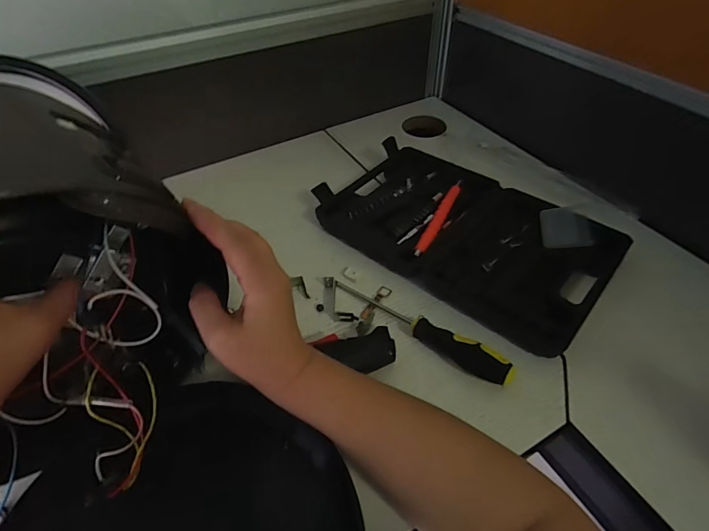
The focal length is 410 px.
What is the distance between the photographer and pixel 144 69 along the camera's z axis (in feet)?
1.863

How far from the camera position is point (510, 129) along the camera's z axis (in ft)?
3.444

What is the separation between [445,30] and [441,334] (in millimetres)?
591

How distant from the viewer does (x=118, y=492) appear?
12.42 inches

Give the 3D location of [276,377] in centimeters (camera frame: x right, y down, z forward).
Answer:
(-5.3, 7.6, 27.5)

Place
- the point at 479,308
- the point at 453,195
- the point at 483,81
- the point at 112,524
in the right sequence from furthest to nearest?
the point at 483,81 → the point at 453,195 → the point at 479,308 → the point at 112,524

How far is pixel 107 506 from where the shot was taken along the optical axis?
0.309 metres

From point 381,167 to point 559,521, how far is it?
0.485m

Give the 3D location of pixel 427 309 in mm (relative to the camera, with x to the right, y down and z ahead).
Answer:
(83, 50, 460)

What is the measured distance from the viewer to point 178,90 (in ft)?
2.101

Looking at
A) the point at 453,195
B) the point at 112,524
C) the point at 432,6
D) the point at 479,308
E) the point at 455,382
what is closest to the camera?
the point at 112,524

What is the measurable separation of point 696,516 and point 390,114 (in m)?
0.694

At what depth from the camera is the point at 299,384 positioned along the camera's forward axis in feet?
0.922

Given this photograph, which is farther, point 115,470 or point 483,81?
point 483,81

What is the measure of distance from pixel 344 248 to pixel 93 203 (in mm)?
318

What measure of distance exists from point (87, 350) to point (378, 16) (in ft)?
2.197

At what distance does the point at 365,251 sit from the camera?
51.9cm

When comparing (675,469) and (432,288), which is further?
(432,288)

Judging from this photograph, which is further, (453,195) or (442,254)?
(453,195)

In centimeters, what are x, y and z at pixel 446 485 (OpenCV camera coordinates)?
(6.1, 14.6, 26.7)

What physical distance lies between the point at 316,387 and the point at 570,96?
840 millimetres

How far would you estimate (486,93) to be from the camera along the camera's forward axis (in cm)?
101.8

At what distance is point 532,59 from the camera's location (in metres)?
0.902
